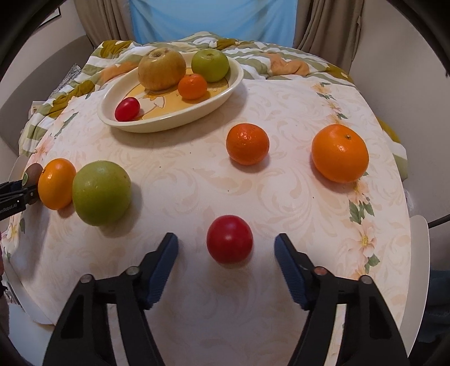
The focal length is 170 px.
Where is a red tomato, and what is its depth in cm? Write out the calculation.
Pixel: (228, 236)
Opposite edges: (206, 239), (252, 239)
Size in the image = 252 - 206 = 46 px
Real size ≈ 2.9 cm
Distance from the camera = focal length · real size / size in the image = 170 · 2.9 / 46 = 10.7 cm
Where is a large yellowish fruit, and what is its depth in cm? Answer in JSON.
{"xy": [161, 69], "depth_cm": 17.3}
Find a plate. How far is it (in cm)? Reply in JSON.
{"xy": [163, 111], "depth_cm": 18.6}
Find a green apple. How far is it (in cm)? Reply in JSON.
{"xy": [208, 62], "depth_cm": 17.5}
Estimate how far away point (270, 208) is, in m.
0.136
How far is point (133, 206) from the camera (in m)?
0.138
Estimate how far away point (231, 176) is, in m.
0.149
